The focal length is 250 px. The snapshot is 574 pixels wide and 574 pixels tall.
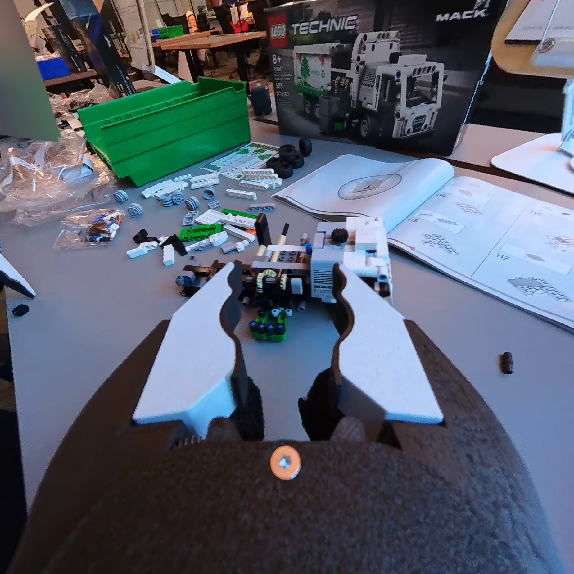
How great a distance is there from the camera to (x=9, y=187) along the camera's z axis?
408 millimetres

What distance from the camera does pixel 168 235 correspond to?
0.355 m

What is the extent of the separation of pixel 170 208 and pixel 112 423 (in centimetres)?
40.7

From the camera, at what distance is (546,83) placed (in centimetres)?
89.0

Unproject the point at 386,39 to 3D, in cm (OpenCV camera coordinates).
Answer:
(14.2, -35.3, 36.0)

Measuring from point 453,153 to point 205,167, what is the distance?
1.452 feet

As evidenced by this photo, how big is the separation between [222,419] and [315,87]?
0.566 metres

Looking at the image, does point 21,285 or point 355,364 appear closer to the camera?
point 355,364

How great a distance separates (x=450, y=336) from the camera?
0.202 meters

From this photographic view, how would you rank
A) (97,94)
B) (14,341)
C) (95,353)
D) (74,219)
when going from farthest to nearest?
(97,94) > (74,219) > (14,341) > (95,353)

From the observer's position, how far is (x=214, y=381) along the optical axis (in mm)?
70

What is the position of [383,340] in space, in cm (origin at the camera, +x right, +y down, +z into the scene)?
(3.2, 1.8, 8.2)

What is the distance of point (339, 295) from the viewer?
106mm

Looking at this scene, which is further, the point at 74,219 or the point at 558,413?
the point at 74,219

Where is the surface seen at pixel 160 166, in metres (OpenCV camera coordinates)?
(-0.238, -0.227, 0.478)

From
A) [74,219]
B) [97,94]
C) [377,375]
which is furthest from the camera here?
[97,94]

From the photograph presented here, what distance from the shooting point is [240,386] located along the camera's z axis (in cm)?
7.5

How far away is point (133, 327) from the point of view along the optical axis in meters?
0.253

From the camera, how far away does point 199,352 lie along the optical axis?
0.079 meters

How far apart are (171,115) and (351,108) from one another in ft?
1.034

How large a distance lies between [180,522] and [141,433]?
0.024 metres

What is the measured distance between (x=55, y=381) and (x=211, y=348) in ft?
0.779

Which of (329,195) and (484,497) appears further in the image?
(329,195)
